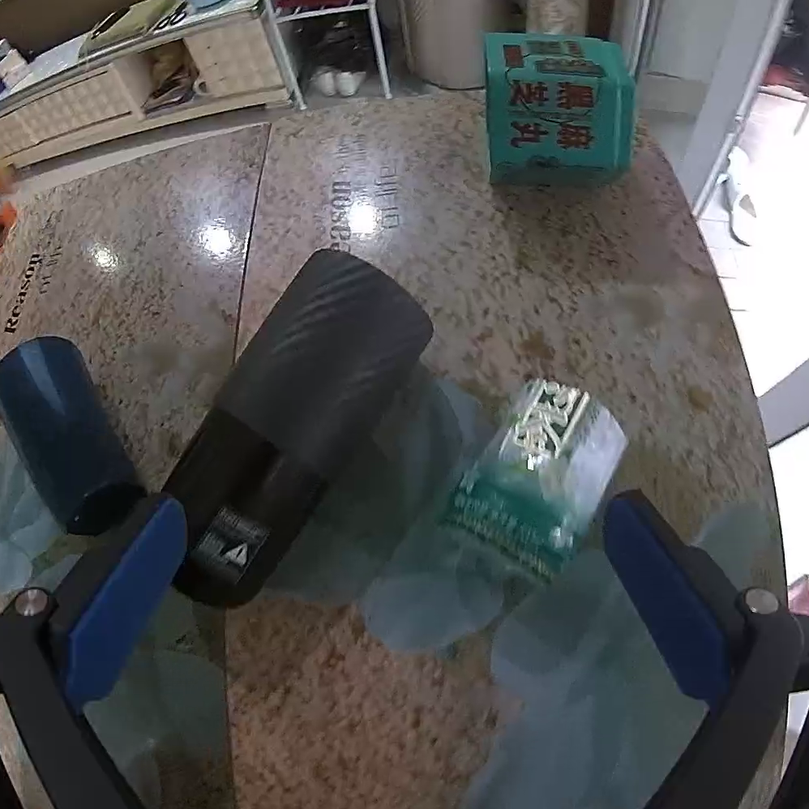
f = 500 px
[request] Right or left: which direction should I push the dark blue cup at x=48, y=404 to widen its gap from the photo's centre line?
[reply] left
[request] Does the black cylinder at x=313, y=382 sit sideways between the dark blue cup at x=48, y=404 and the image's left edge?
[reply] no
